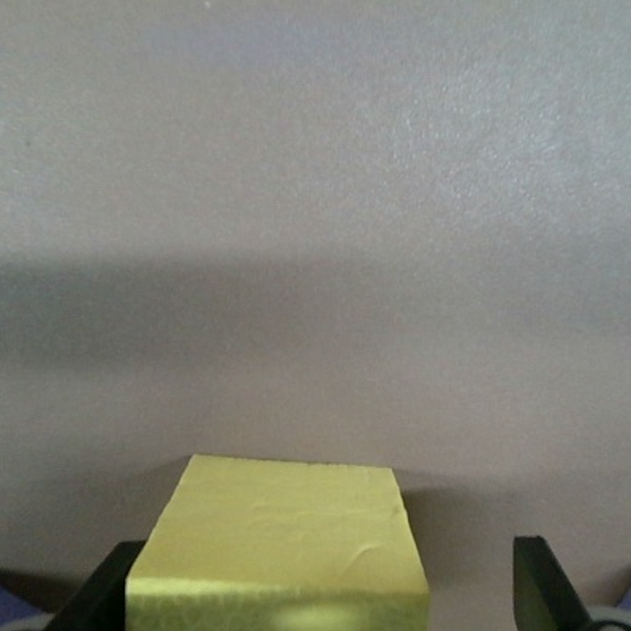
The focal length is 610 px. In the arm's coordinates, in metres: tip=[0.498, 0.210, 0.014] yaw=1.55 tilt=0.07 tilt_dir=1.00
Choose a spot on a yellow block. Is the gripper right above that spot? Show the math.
Yellow block: at (282, 570)
Spot straight below the gripper: (334, 548)
Error right in the picture ≈ -0.011 m
Error up in the picture ≈ 0.016 m (as if seen from straight overhead; perspective puts the point's pixel below the landing spot)
Picture right, in the arm's axes = (cos(yaw), sin(yaw)) = (cos(1.55), sin(1.55)) = (0.021, 1.000)
Picture up, in the arm's axes = (-sin(yaw), cos(yaw)) = (-1.000, 0.021)
Move = error right × picture right + error up × picture up = -0.011 × (0.021, 1.000) + 0.016 × (-1.000, 0.021) = (-0.016, -0.011) m
New position = tip + move = (0.498, 0.210) + (-0.016, -0.011) = (0.482, 0.199) m
Length of the move = √((-0.016)² + (-0.011)²) = 0.019 m
Lined up (within 0.02 m)? 0.019 < 0.02, so yes
